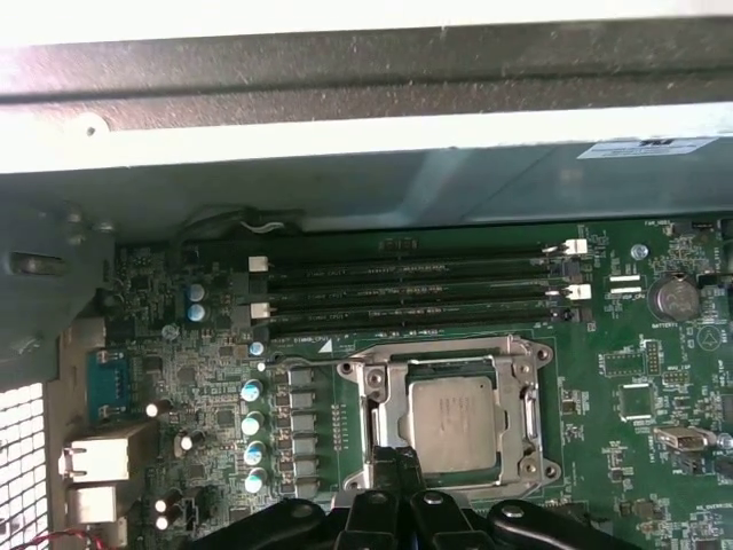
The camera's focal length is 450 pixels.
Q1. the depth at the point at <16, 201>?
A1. Maybe 12.3 centimeters.

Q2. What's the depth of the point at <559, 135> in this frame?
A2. I'd estimate 6.9 centimeters.

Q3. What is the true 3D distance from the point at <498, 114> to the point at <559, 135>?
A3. Close to 1.0 centimeters.

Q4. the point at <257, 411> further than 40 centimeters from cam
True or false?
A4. False

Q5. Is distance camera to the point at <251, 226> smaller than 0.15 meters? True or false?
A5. False

